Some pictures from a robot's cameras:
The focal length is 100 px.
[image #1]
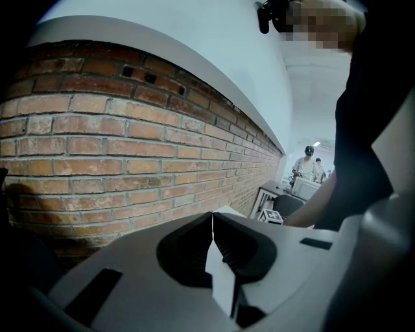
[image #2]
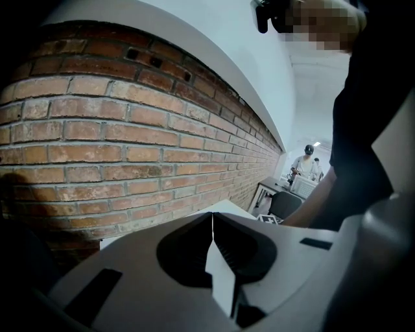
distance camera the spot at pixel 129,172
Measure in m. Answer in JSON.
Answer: {"value_m": 0.262}
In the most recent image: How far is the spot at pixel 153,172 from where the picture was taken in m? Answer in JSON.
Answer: {"value_m": 0.319}
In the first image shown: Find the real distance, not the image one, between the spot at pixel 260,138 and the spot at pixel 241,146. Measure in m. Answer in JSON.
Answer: {"value_m": 0.392}
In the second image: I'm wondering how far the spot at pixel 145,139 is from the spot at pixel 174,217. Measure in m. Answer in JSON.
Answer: {"value_m": 0.395}
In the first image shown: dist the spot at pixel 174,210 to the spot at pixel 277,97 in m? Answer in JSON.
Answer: {"value_m": 1.181}
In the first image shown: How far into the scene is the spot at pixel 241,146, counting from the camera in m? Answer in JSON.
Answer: {"value_m": 0.702}
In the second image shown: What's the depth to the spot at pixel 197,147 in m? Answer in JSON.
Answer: {"value_m": 0.416}
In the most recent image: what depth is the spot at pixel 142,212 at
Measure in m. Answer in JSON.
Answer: {"value_m": 0.328}
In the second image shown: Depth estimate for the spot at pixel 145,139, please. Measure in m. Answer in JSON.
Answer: {"value_m": 0.269}
